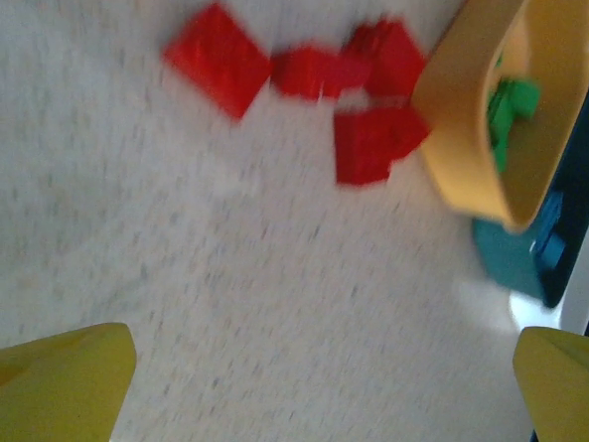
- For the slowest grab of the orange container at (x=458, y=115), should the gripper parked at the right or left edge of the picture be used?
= left
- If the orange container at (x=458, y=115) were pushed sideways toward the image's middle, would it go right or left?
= left
